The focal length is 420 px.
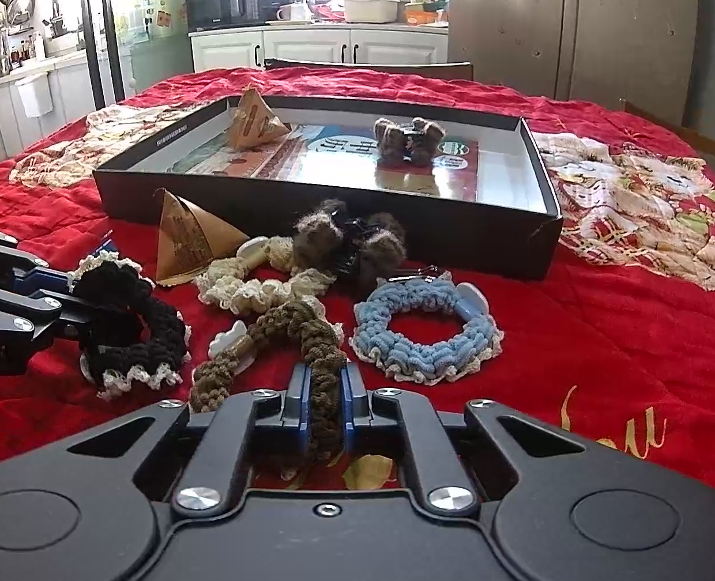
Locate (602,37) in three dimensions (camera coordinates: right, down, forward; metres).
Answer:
(0.853, -0.834, 1.096)

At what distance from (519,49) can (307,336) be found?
4.848 ft

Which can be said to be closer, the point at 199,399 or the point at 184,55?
the point at 199,399

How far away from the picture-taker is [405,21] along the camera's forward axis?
1757 millimetres

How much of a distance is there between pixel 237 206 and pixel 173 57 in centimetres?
230.1

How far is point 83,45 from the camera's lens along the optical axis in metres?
2.302

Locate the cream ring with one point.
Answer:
(260, 280)

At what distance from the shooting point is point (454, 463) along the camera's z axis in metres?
0.068

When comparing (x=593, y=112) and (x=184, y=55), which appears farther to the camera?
(x=184, y=55)

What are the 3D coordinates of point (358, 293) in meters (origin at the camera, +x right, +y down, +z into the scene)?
(0.001, 0.001, 0.218)

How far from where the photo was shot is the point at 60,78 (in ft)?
6.709

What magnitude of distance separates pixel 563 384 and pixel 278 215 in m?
0.183

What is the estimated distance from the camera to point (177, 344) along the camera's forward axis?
176 mm

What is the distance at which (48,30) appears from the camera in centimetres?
248.2

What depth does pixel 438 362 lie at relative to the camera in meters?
0.177

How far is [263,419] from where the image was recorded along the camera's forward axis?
9.4 cm

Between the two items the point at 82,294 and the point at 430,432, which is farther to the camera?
the point at 82,294

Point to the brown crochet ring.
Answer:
(295, 333)
